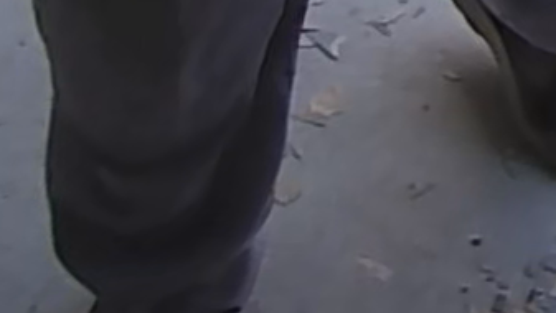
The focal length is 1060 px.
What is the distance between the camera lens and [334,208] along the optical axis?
91.5 centimetres

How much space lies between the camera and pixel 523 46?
3.132ft

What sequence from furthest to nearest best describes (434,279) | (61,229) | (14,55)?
(14,55)
(434,279)
(61,229)

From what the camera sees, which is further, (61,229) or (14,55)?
(14,55)

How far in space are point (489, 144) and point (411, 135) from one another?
0.229 ft

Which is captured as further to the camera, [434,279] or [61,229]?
[434,279]

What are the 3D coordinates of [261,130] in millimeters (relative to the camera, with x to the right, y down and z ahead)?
(-10, -16, 667)

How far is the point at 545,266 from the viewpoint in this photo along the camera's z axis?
0.89 m

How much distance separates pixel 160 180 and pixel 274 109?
3.33 inches

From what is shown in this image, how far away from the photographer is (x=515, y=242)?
90.2 cm

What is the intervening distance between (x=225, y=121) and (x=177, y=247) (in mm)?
100

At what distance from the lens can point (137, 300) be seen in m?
0.70

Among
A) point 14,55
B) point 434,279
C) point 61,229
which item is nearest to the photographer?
point 61,229

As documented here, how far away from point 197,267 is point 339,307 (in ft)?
0.62

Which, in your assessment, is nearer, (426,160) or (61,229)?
(61,229)

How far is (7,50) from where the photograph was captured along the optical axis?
99.0cm

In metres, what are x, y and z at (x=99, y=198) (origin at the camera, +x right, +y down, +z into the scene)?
(-0.114, 0.027, 0.679)

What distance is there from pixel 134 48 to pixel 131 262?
0.21 metres

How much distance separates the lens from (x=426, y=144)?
3.163ft

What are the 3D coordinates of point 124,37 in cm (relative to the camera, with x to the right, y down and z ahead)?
(-7.4, -5.7, 51.3)

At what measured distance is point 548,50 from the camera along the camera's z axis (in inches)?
35.69

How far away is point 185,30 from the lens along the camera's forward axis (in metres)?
0.51
